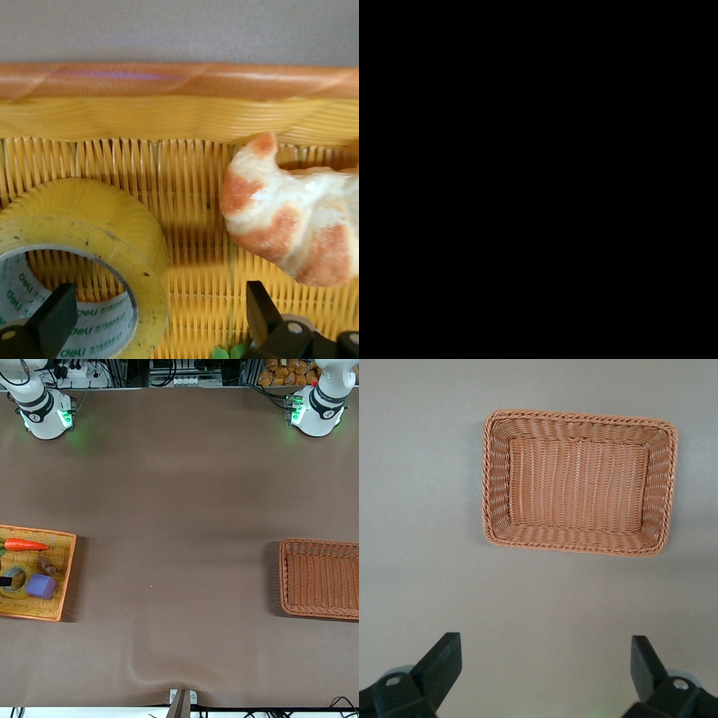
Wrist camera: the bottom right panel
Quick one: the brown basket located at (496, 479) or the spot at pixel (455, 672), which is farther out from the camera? brown basket located at (496, 479)
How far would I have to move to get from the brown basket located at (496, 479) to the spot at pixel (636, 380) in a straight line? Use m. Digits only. 0.33
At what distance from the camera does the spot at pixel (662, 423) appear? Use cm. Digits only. 49
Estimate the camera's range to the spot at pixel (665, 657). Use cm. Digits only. 62
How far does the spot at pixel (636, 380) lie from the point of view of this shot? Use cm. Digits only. 53
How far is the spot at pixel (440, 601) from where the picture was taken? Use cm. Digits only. 65
